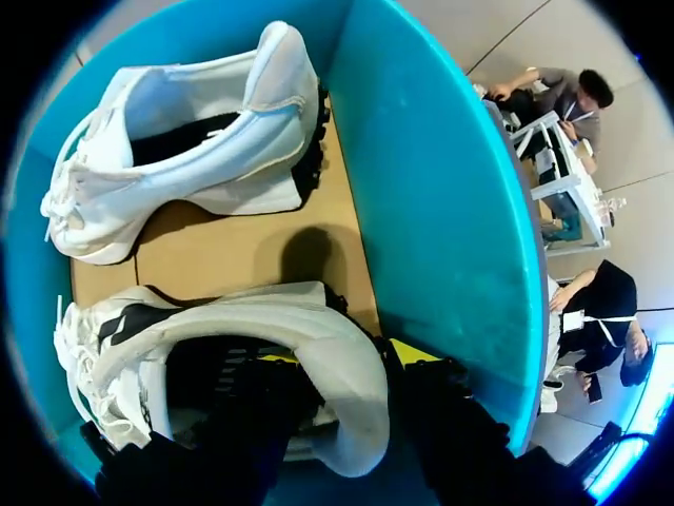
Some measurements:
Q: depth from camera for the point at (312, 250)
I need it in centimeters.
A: 17.0 centimeters.
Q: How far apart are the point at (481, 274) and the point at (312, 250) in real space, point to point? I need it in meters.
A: 0.127 meters.
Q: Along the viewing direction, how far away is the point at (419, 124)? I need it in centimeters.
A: 8.0 centimeters.
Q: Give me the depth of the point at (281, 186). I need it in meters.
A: 0.140 meters.
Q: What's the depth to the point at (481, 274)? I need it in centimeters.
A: 7.0 centimeters.
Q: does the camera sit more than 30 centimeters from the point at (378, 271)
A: Nope.
